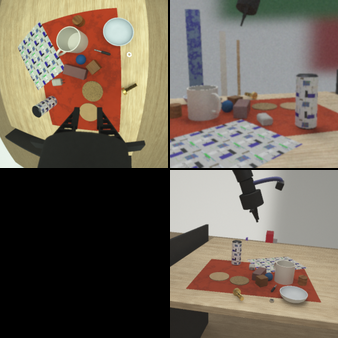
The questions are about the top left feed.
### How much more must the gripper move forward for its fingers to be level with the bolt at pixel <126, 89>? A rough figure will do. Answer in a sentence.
Along where the gripper points, the separation between its tips and the bolt at pixel <126, 89> is 0.22 m.

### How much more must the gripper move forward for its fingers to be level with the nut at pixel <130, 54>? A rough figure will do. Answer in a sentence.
Along where the gripper points, the separation between its tips and the nut at pixel <130, 54> is 0.27 m.

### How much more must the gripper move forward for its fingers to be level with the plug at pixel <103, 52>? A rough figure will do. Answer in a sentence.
Along where the gripper points, the separation between its tips and the plug at pixel <103, 52> is 0.29 m.

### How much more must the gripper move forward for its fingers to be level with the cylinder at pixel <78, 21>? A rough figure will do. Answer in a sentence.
Along where the gripper points, the separation between its tips and the cylinder at pixel <78, 21> is 0.33 m.

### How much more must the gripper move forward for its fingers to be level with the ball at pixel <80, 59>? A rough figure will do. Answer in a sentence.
Along where the gripper points, the separation between its tips and the ball at pixel <80, 59> is 0.27 m.

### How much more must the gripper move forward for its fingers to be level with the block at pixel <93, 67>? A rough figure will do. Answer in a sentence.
Along where the gripper points, the separation between its tips and the block at pixel <93, 67> is 0.25 m.

